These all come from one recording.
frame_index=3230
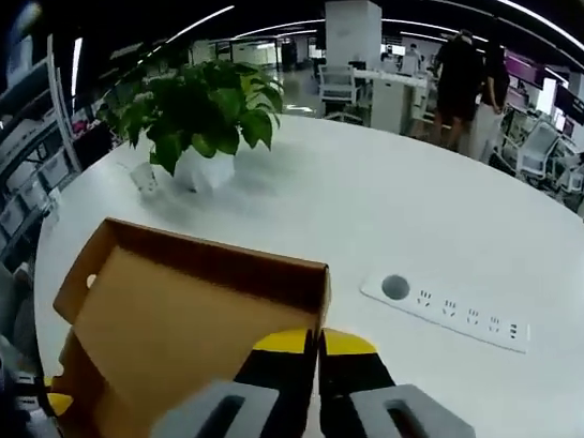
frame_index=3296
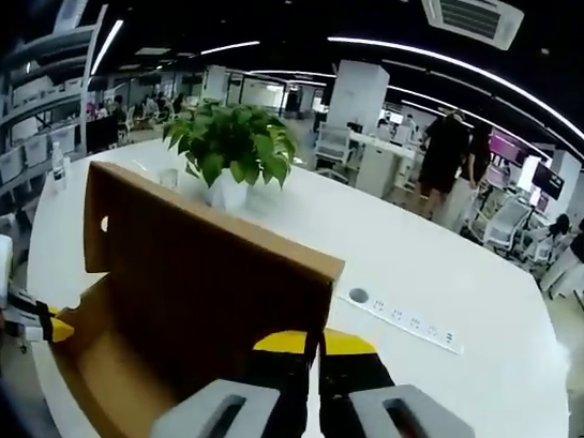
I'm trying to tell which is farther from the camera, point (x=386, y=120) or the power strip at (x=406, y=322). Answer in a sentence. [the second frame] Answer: Point (x=386, y=120) is the farther one.
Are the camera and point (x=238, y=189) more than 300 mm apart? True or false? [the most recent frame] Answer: true
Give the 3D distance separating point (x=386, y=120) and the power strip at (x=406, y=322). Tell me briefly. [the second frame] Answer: Just about 5818 mm.
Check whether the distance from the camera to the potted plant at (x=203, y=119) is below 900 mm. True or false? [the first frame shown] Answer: true
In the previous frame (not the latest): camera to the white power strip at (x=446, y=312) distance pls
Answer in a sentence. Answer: Its depth is about 232 mm.
